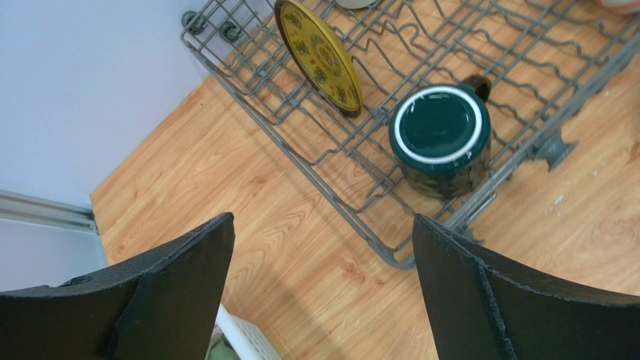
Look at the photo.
Would you say the yellow plate @ <318, 54> or the rack @ <550, 48> is farther from the gripper's fingertips?
Answer:
rack
right or left: where does the mug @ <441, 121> have to go to get to the yellow plate @ <318, 54>?
Answer:
left
As the frame is displayed, does the mug sit down or up from the rack @ <550, 48>?
Answer:
down
Looking at this image, if the gripper moves 8.9 cm forward, will the fingertips stop short of the mug?
Answer:
Yes.
